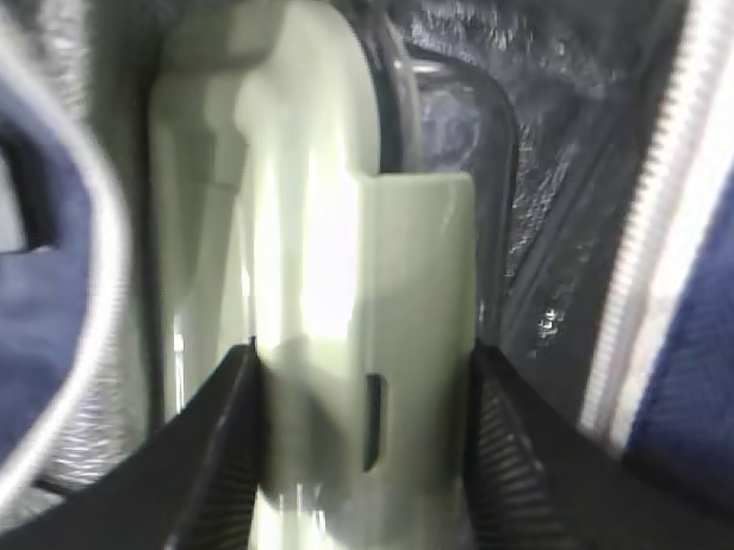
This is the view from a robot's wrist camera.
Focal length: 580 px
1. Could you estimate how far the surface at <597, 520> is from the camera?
6.3 cm.
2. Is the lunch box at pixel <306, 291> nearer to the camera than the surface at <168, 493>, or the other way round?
The surface at <168, 493>.
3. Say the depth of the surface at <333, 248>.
9.2 cm.
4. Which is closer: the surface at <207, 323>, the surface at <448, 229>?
The surface at <448, 229>.
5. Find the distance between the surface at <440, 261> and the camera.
9.5 cm.
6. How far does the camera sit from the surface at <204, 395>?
9.4 cm.
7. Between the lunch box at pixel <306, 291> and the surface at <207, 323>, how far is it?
4.8 cm.
